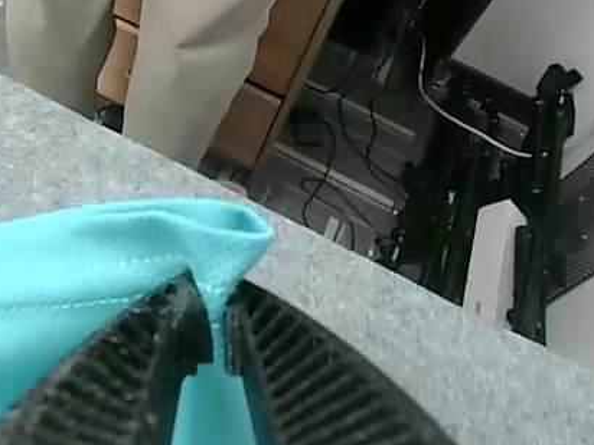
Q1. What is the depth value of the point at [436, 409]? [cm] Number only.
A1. 34.0

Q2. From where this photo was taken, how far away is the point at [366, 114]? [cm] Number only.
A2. 154.7

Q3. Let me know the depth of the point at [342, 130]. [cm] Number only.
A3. 149.7

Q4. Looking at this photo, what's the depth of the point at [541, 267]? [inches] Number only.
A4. 45.3

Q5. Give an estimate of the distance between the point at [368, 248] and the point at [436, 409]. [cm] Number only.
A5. 100.8

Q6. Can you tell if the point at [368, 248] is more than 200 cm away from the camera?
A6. Nope

